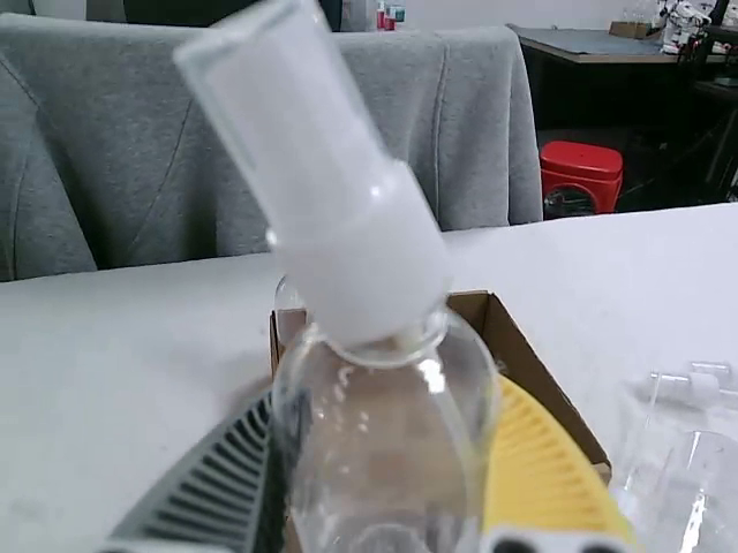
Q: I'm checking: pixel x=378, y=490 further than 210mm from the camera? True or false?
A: False.
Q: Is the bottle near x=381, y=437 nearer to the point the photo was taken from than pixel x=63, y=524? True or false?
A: True.
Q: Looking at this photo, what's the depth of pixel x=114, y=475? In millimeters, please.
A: 303mm.
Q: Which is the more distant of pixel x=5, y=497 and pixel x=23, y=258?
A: Pixel x=23, y=258.
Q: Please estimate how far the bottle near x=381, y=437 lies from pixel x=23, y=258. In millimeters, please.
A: 521mm.
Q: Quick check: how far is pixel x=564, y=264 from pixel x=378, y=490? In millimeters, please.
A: 459mm.
